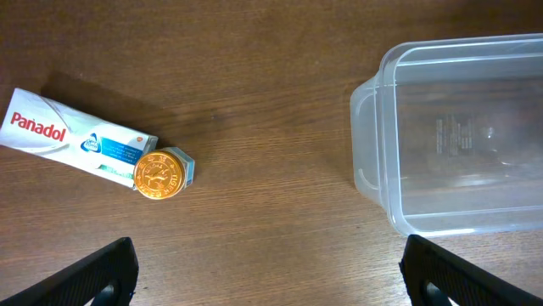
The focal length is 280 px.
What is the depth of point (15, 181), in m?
0.261
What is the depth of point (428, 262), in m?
0.080
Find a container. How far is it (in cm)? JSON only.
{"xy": [447, 106], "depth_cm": 28.6}
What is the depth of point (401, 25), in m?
0.281
